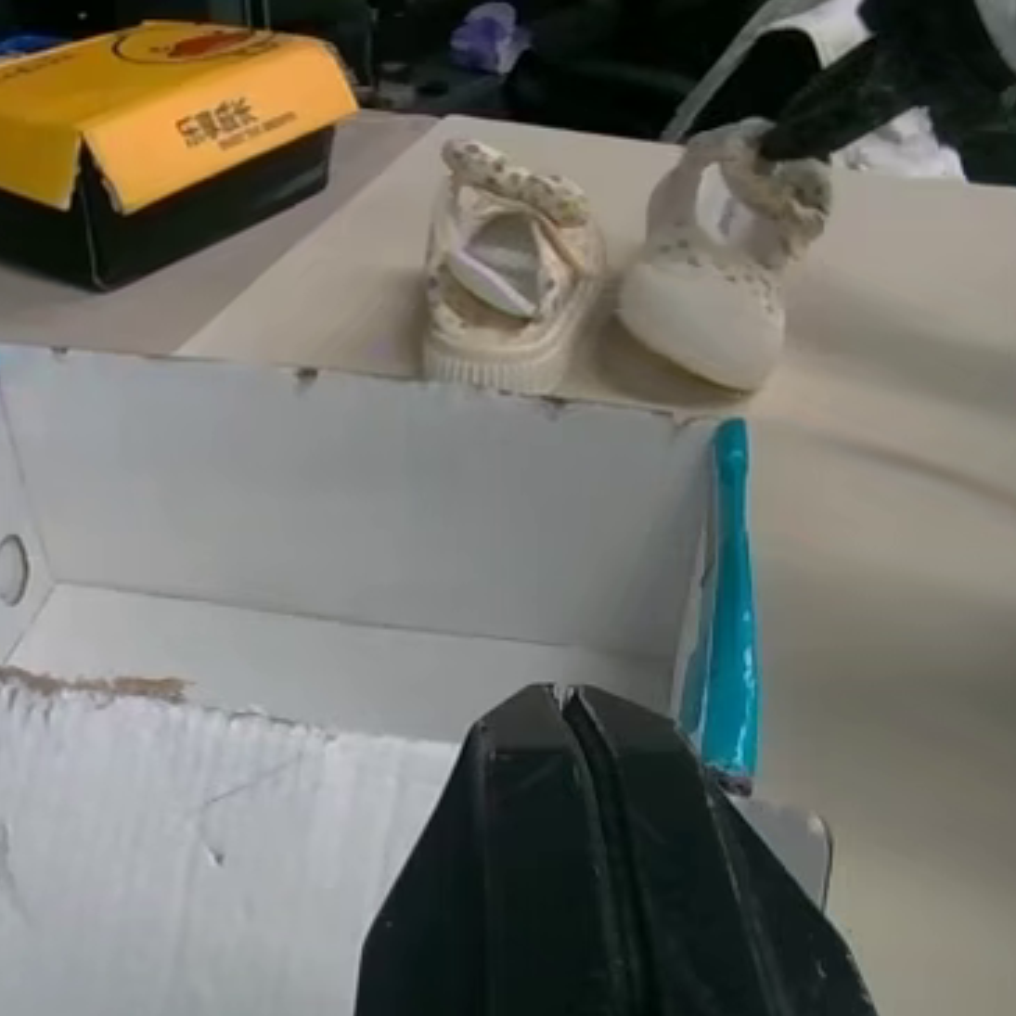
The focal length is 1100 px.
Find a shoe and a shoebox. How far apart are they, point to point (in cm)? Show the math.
Shoe: at (513, 260), depth: about 45.0 cm
Shoebox: at (93, 162), depth: about 48.9 cm
Offset across the image: about 19.8 cm
Depth offset = 48.9 - 45.0 = 3.9 cm
Straight-line distance = sqrt(offset across the image^2 + depth offset^2) = sqrt(19.8^2 + 3.9^2) = 20.2 cm
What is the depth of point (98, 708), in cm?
19.7
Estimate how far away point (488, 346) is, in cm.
44.2
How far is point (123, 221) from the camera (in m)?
0.512
